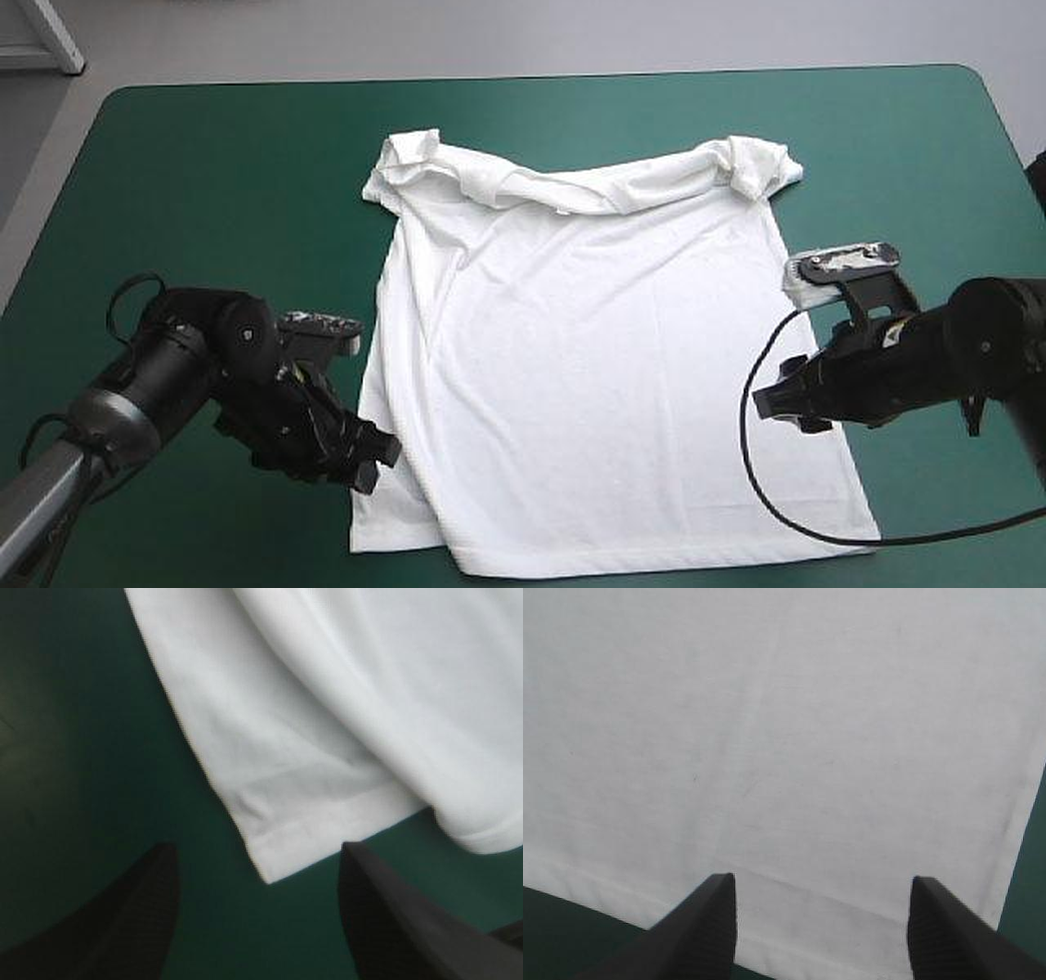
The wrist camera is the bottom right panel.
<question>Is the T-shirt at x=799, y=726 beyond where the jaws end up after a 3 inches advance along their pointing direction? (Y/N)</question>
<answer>Y</answer>
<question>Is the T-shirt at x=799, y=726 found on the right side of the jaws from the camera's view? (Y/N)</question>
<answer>N</answer>
